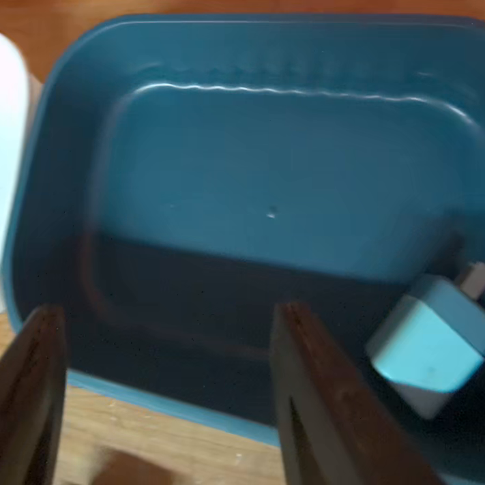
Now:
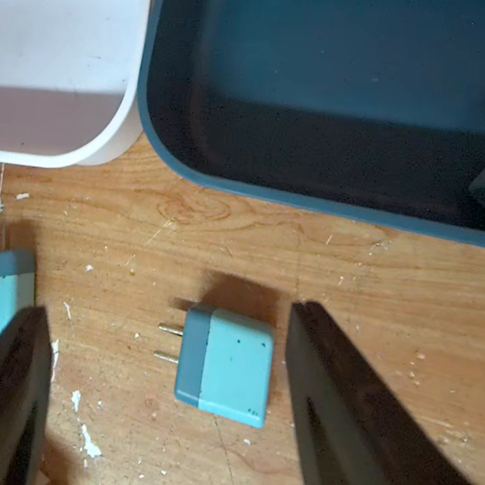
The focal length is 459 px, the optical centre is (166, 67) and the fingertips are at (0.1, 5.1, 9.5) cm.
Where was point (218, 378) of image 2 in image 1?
out of view
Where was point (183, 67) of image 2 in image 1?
[73, 202]
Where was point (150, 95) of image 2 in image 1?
[16, 258]
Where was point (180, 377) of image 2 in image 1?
out of view
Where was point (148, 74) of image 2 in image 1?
[13, 237]
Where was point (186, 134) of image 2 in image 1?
[75, 281]
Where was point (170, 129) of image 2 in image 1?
[49, 287]
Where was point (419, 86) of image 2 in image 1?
[315, 225]
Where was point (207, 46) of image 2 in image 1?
[100, 177]
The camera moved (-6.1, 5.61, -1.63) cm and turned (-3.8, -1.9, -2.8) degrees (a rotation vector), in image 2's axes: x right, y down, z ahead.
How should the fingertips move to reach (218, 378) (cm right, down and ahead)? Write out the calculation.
In image 1: out of view, so can't triangulate
Depth ≈ 22.8 cm
Right of the camera ≈ 2.6 cm
Down from the camera ≈ 14.5 cm
From the fingertips = (right, down, depth) - fingertips = (2.6, 14.5, 22.8) - (0.1, 5.1, 9.5) = (2.5, 9.4, 13.3) cm
Between the fingers? no
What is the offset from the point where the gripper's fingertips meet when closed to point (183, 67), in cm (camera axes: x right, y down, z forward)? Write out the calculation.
In image 1: (73, 202)
Lens distortion: small
With the camera's turn undone = (73, 202) rotated by (3.8, 1.9, 2.8) degrees = (85, 165)
Shift in x = 85 - 183 = -98 px
Pixels from centre = 85 - 166 = -81 px
Depth = (focal length * move right - pixels from centre * move ahead) / shift = (459 * (-6.1) - (-81) * (-1.63)) / (-98) = (-2799.9 - 132.03) / (-98) = -2931.93 / (-98) = 29.9 cm
Right of the camera = (x - centre x) * depth / focal length = (183 - 166) * 29.9 / 459 = 1.1 cm
Down from the camera = (y - centre y) * depth / focal length = (67 - 67) * 29.9 / 459 = 0.0 cm
From the fingertips = (right, down, depth) - fingertips = (1.1, 0.0, 29.9) - (0.1, 5.1, 9.5) = (1.0, -5.1, 20.4) cm
Between the fingers? no
